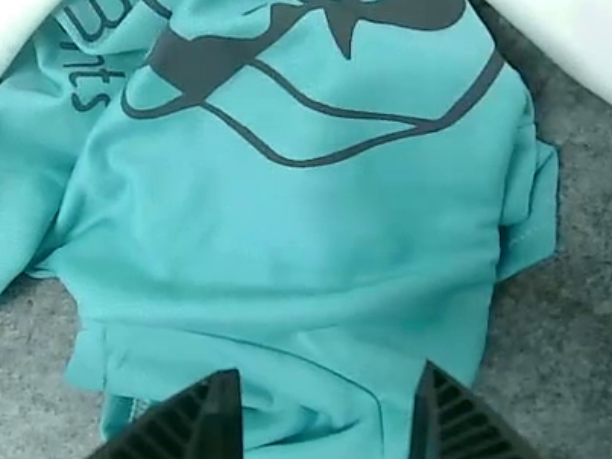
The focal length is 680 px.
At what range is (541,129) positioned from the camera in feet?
0.807

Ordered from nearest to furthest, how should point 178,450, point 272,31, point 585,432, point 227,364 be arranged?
point 178,450
point 272,31
point 227,364
point 585,432

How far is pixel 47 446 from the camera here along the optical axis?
0.793 feet

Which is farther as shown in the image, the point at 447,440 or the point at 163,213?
the point at 163,213

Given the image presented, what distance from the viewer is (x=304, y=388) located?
220 millimetres

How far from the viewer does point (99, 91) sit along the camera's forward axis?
0.215 metres

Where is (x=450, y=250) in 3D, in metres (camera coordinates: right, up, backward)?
(0.045, -0.007, -0.216)

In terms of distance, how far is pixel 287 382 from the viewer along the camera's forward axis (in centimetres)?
22.0

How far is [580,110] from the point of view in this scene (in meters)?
0.246

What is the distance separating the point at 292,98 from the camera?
19.8cm

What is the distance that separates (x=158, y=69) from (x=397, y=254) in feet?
0.296

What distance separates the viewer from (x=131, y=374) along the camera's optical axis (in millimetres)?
212

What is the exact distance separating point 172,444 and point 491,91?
0.442ft

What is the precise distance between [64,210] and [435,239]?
4.79 inches

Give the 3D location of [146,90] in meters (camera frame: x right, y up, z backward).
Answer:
(-0.047, 0.041, -0.204)

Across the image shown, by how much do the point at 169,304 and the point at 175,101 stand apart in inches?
2.42

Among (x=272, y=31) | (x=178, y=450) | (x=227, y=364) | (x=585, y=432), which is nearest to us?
(x=178, y=450)

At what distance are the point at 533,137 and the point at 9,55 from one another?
6.48 inches

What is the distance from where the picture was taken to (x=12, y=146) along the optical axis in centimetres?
21.4

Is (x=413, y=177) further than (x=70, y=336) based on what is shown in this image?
No

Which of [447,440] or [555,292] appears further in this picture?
[555,292]

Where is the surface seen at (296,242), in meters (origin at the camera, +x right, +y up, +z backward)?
(-0.003, -0.004, -0.210)

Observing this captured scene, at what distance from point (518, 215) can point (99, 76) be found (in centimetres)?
14.0
